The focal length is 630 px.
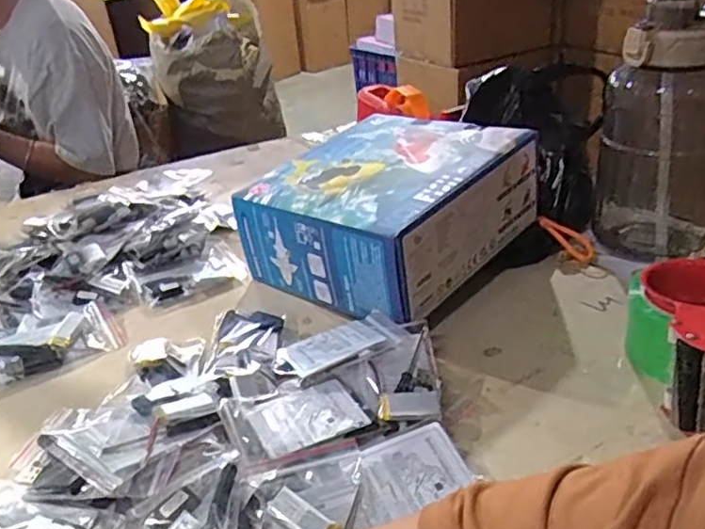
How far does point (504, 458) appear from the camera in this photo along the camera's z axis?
0.413m

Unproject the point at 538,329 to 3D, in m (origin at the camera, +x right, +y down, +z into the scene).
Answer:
(0.156, 0.055, 0.544)

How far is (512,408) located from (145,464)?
0.252m

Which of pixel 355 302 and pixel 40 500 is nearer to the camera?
pixel 40 500

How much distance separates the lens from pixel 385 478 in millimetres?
384

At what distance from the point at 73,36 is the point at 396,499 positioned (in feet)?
3.029

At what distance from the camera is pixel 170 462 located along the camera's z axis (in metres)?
0.396

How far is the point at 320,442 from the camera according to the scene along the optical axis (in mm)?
404

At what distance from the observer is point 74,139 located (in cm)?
104.9

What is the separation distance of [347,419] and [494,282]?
242 millimetres

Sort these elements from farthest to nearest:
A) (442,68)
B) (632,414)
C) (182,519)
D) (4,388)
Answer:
(442,68)
(4,388)
(632,414)
(182,519)

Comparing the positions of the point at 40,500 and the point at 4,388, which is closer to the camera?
the point at 40,500

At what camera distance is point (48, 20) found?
966 mm

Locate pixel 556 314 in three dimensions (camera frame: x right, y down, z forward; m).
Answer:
(0.177, 0.044, 0.564)

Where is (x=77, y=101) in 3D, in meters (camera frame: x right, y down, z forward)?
(-0.452, -0.269, 1.018)

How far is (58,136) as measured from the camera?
104.9 centimetres

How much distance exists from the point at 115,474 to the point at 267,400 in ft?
0.372

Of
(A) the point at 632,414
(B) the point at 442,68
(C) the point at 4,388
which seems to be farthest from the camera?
(B) the point at 442,68

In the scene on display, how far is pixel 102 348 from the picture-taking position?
0.547m

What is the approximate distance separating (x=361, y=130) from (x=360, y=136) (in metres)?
0.024

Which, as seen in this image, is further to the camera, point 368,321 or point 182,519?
point 368,321

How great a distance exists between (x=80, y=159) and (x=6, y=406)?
2.228 ft

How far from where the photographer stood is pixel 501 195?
1.899 feet
